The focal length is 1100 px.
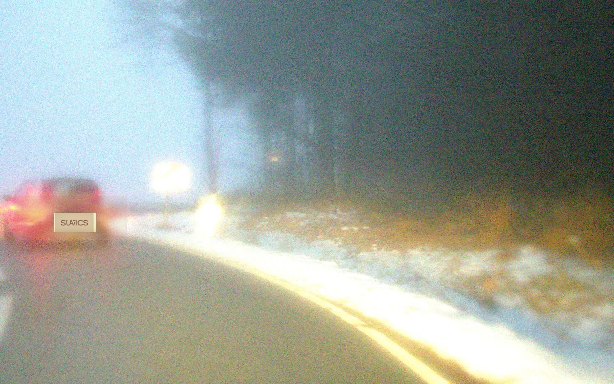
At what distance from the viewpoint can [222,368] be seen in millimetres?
8523

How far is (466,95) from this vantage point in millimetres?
22176

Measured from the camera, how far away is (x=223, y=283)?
14.3 meters

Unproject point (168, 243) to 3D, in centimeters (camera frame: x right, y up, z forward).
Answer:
(-271, -109, 2179)

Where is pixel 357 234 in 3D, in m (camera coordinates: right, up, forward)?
(1.10, -0.97, 23.12)

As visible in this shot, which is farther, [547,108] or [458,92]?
[458,92]

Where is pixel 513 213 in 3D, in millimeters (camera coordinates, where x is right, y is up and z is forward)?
(3780, -451, 19843)

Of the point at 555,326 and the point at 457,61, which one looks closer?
the point at 555,326

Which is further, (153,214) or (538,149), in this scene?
(153,214)

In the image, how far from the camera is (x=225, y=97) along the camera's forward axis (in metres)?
25.3

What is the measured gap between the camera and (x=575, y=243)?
57.1ft

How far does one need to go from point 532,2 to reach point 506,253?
4116 mm

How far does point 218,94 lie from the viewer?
2529cm

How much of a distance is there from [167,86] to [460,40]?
23.6ft

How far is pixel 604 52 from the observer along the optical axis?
16648 mm

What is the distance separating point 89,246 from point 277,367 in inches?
500

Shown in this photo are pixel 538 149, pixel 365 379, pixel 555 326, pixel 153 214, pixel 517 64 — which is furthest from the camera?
pixel 153 214

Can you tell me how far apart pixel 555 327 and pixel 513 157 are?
8.31m

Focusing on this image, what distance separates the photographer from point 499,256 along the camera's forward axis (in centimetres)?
1778

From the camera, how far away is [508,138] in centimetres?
1990

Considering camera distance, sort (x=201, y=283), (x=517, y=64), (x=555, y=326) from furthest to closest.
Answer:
(x=517, y=64) > (x=201, y=283) > (x=555, y=326)

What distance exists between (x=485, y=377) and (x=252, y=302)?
195 inches

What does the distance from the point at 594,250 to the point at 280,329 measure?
8301mm
